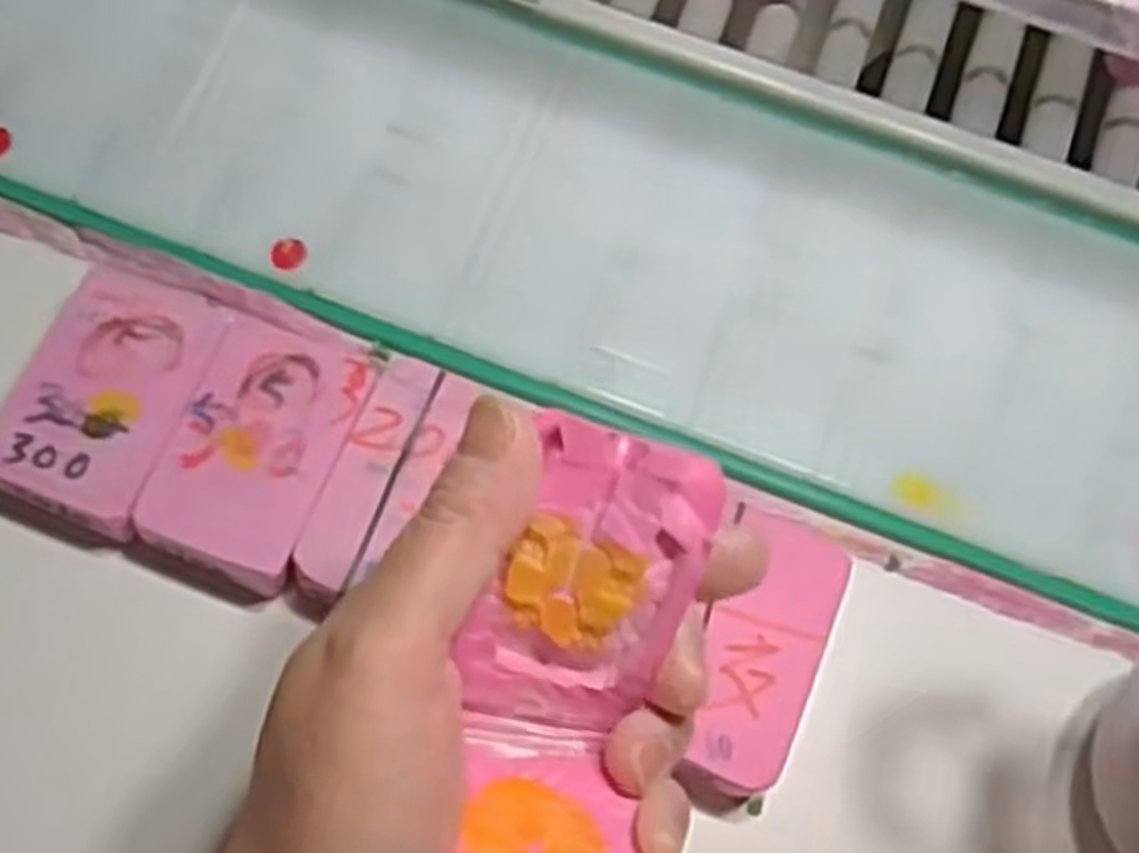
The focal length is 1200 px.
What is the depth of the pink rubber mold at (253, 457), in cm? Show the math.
Endpoints: (300, 334), (195, 567)
Real size ≈ 7.0 cm
Size in pixels = sqrt((300 - 195)^2 + (567 - 334)^2) = 256 px
Distance from the camera = focal length * real size / size in pixels = 1200 * 7.0 / 256 = 32.8 cm
